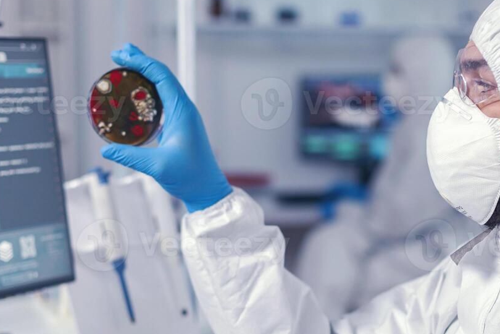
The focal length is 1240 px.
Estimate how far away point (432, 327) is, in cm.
143.0
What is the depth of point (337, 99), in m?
3.947
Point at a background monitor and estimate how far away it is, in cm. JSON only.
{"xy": [345, 119], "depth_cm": 396.3}
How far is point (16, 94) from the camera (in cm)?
144.4
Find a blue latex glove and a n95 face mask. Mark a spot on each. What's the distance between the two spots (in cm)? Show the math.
Blue latex glove: at (174, 140), depth ≈ 139.9 cm
N95 face mask: at (467, 157), depth ≈ 129.4 cm
Offset in the image plane ≈ 31.8 cm
Depth offset = 139.9 − 129.4 = 10.5 cm
Distance = √(offset in the image plane² + depth offset²) = √(31.8² + 10.5²) = 33.5 cm
